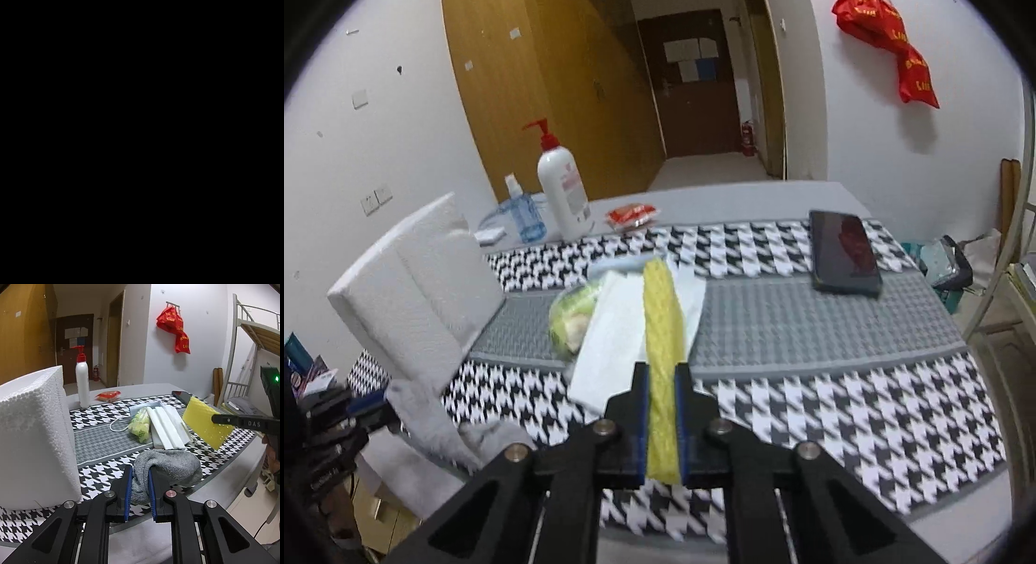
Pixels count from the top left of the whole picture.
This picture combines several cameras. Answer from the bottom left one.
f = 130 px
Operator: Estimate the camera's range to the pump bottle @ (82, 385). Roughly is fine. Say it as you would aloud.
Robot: thirty-six centimetres
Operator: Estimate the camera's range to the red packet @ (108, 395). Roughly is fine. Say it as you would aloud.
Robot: forty-four centimetres
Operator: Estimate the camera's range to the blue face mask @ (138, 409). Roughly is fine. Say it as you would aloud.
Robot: thirty-three centimetres
